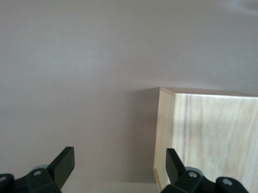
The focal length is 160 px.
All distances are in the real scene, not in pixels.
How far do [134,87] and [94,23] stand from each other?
27.8 cm

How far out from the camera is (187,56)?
1.929 ft

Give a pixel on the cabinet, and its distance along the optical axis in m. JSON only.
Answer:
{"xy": [206, 141], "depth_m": 0.410}

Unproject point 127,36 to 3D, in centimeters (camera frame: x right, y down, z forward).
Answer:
(-0.8, -22.9, 57.6)

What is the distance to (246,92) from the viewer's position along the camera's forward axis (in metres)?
0.608

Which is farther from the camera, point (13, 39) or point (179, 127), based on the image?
point (13, 39)

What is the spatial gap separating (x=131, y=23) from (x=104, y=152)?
1.685 feet

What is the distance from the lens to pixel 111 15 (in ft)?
1.856

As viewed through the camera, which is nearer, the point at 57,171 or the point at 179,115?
the point at 57,171

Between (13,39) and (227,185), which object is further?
(13,39)

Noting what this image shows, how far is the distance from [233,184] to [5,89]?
2.462 feet

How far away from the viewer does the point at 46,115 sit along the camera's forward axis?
61.7 centimetres

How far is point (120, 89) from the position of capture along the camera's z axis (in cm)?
60.5

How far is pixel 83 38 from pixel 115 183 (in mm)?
600

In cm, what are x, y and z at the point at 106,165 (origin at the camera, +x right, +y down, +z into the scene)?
(-10.0, 28.1, 64.9)

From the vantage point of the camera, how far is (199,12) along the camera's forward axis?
22.28 inches

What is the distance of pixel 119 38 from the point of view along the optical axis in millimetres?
577

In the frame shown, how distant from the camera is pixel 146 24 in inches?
22.47
